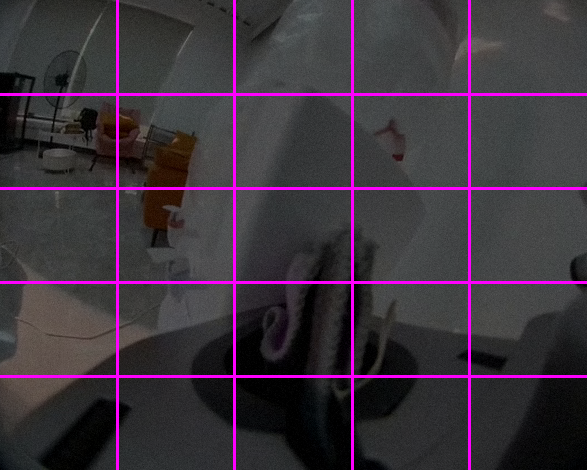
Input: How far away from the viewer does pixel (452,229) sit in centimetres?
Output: 36.5
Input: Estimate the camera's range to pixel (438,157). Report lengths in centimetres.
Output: 38.3
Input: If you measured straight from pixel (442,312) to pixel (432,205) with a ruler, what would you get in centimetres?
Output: 31.6
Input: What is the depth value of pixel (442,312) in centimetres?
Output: 37.0
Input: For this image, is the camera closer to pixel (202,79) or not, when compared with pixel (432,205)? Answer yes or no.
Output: no
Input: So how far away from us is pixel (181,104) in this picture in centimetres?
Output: 201.0
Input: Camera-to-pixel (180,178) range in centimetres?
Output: 95.3
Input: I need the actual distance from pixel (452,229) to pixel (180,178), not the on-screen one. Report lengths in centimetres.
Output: 135.5
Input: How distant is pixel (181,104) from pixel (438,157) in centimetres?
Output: 333.7
